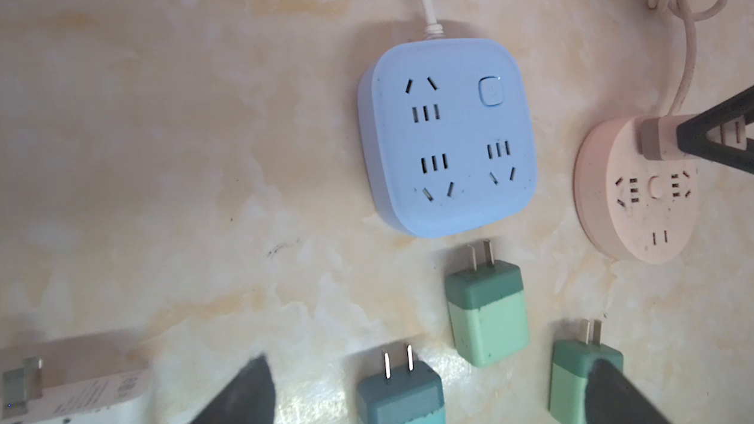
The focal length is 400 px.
Question: If a level laser beam moves upward across the image from its bottom, which of the blue socket block at pixel x=450, y=142 or the white adapter at pixel x=51, y=416 does it cross first?
Answer: the white adapter

Question: If the image were rotated 90 degrees counterclockwise, would the blue socket block at pixel x=450, y=142 be above or below the white adapter at pixel x=51, y=416?
Answer: above

Question: If a flash went off at the camera, which object would its light reach first, the white adapter at pixel x=51, y=416 or the blue socket block at pixel x=450, y=142?
Answer: the white adapter

Question: If you moved straight from the lens to each object at the same pace, which trip, to the white adapter at pixel x=51, y=416 or the blue socket block at pixel x=450, y=142, would be slower?
Answer: the blue socket block

Question: If I want to set a napkin beside the blue socket block at pixel x=450, y=142 on the side facing the white adapter at pixel x=51, y=416, which side of the blue socket block at pixel x=450, y=142 is that in the image, right or left?
Answer: left

